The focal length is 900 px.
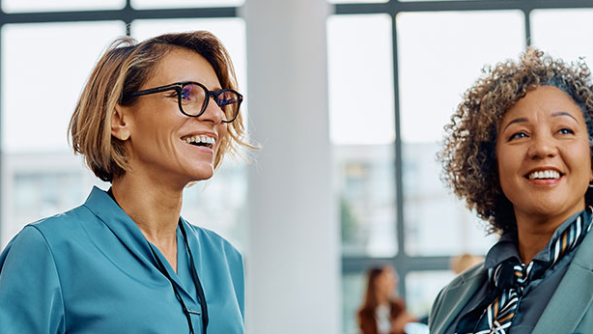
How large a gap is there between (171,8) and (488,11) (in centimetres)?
266

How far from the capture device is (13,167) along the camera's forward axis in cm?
746

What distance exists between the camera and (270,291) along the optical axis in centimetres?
697

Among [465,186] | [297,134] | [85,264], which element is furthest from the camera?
[297,134]

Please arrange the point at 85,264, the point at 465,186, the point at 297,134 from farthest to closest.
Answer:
1. the point at 297,134
2. the point at 465,186
3. the point at 85,264

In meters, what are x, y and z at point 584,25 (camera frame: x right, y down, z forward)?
(2.41, -1.18, 7.60)

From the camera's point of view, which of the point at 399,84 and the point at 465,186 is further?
the point at 399,84

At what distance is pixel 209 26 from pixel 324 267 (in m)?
2.27

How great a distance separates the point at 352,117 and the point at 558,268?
19.0ft

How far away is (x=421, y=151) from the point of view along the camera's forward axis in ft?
24.8

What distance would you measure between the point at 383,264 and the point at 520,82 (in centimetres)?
548

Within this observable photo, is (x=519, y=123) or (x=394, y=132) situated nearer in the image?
(x=519, y=123)

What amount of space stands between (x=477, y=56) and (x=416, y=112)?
70 centimetres

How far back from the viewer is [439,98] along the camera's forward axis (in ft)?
24.7

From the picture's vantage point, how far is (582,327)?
1.67 metres

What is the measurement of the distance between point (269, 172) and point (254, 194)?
21cm

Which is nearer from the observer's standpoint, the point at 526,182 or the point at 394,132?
the point at 526,182

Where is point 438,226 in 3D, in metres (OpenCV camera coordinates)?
(1.17, 0.49, 7.45)

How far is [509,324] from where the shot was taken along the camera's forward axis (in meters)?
1.78

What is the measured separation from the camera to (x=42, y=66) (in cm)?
756

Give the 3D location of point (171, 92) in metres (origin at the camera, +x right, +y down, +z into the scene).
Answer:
(-0.26, -0.16, 1.87)

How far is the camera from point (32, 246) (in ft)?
5.46

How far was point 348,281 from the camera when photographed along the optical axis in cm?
740
